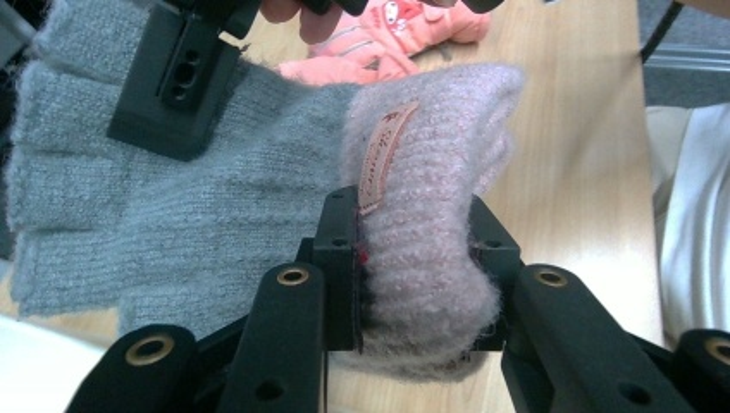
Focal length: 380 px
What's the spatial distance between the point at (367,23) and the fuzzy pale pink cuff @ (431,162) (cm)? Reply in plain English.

roughly 38.1cm

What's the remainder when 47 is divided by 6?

The remainder is 5, since 6 times 7 is 42.

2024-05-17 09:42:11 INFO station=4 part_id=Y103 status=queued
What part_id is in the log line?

part_id is Y103

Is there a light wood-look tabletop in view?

Yes, there is.

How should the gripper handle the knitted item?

Grip it gently and lift slowly so the knit doesn't stretch or snag.

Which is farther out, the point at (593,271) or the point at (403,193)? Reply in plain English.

The point at (593,271) is further.

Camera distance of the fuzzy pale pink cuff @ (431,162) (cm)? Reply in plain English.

Roughly 8.9cm from the viewpoint.

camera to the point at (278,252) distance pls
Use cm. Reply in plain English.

I'd say 12.0cm.

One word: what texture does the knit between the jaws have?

Fuzzy

